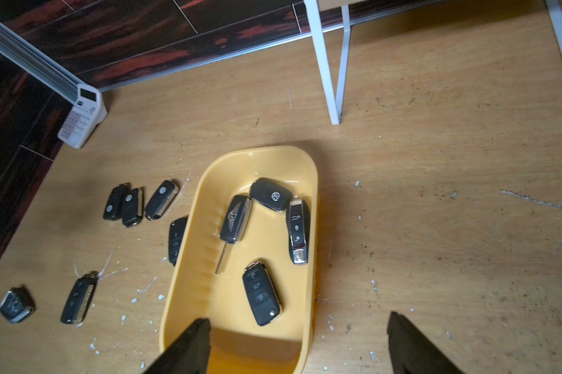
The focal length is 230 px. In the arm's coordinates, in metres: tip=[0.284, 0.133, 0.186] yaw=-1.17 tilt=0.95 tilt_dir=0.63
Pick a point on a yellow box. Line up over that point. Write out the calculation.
Yellow box: at (257, 359)
Spot straight below the gripper: (343, 322)
Offset right in the picture ~ -0.101 m
Offset up in the picture ~ -0.036 m
Picture right, in the arm's axes = (cos(yaw), sin(yaw)) = (cos(-1.17), sin(-1.17)) = (0.390, -0.921)
Picture up, in the arm's axes = (-sin(yaw), cos(yaw)) = (0.921, 0.390)
Move = offset right * picture right + offset up * picture up = -0.101 * (0.390, -0.921) + (-0.036) * (0.921, 0.390) = (-0.073, 0.079) m
Target = tip + move = (0.284, 0.133) + (-0.073, 0.079) = (0.211, 0.212) m
Distance to move = sqrt((-0.073)**2 + 0.079**2) = 0.108 m
Lined up before the move (within 0.02 m)? 0.108 >= 0.02, so no
